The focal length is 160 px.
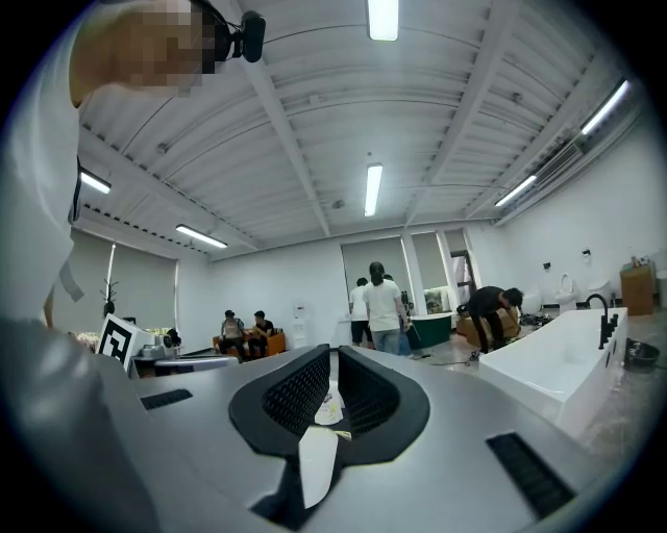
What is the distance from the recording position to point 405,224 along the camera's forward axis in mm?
3447

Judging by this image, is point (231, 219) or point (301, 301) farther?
point (301, 301)

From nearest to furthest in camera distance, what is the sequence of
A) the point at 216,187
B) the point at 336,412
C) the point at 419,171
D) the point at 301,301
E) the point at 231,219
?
the point at 336,412, the point at 216,187, the point at 419,171, the point at 231,219, the point at 301,301

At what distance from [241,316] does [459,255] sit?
596.4 centimetres

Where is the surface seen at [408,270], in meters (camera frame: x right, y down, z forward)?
(1.746, 0.029, 3.605)

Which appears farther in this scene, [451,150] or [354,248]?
[354,248]

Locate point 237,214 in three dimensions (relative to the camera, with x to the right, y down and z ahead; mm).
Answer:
(-1837, -1010, 2586)

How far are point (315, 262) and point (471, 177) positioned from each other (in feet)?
12.29

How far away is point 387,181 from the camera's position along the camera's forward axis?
2.32 m

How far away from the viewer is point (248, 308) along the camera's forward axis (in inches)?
146.29

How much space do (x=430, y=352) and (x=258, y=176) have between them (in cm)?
385.7

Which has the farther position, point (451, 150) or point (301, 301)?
point (301, 301)

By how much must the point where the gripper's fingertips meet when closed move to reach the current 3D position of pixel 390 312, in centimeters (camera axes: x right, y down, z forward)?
(62.6, 44.4, 159.0)

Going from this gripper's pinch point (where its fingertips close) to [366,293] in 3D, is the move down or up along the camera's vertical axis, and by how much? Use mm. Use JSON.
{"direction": "down", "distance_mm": 234}

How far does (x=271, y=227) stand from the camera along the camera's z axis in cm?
327.2

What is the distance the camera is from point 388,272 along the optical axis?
365.7 centimetres

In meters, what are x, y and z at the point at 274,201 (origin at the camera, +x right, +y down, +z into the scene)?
(-1.028, -1.142, 2.449)

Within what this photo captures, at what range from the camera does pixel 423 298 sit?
3339 millimetres

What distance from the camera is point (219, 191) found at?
6.265ft

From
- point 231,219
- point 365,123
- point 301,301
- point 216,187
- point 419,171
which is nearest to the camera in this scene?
point 365,123

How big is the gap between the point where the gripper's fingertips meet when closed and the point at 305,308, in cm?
366.9

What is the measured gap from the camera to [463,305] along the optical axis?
8.664 feet

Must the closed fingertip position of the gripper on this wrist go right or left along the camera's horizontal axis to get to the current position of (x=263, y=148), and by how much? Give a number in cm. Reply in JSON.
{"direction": "left", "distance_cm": 82.1}

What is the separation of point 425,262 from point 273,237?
385.1cm

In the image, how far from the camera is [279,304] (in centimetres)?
367.3

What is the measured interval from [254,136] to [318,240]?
271.8 centimetres

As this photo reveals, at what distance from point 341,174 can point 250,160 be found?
4.059 feet
